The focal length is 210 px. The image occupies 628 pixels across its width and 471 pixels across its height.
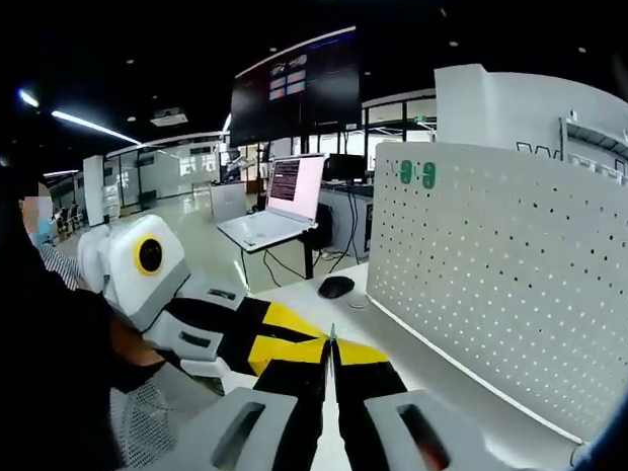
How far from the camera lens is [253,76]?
2.166 ft

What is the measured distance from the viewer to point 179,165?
500.5cm

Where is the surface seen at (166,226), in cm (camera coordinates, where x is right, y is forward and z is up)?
(-11.2, 13.4, 0.7)

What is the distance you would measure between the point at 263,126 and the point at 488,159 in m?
0.704

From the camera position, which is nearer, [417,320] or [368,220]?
[417,320]

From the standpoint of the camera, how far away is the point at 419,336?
365 mm

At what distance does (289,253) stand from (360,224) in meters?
0.973

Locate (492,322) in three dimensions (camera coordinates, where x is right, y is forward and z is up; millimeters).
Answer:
(266, 218, -132)

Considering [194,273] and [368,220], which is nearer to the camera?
[194,273]

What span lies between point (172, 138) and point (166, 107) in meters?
1.444

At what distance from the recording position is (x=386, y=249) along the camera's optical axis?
0.431 meters

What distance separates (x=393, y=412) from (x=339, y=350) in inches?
1.89

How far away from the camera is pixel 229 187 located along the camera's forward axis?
391.1 centimetres

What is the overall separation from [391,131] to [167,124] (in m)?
5.617

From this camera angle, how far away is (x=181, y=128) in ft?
15.440

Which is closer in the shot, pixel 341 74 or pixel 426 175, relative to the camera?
pixel 426 175

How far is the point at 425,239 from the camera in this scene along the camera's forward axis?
0.333m

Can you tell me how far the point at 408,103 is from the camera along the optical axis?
3.259 meters

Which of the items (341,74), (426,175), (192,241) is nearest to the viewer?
(426,175)

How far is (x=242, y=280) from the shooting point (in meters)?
2.150

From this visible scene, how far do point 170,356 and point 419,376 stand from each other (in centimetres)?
36.7

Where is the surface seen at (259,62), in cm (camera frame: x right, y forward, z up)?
(-22.7, 62.2, 68.5)

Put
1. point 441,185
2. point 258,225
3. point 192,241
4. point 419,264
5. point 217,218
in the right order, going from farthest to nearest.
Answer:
1. point 217,218
2. point 192,241
3. point 258,225
4. point 419,264
5. point 441,185
